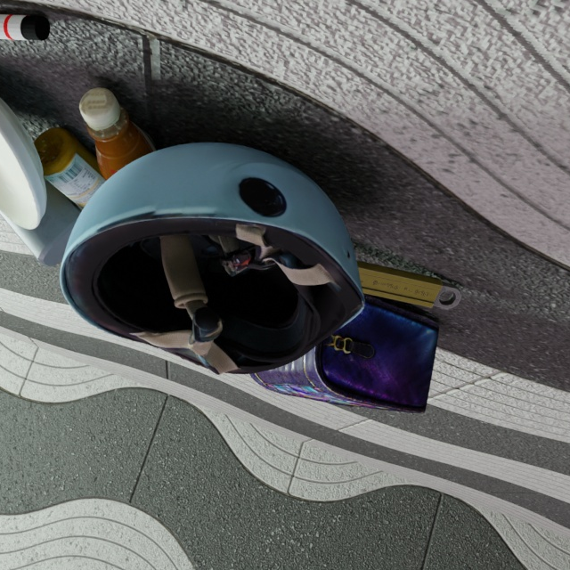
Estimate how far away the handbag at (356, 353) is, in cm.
104.0
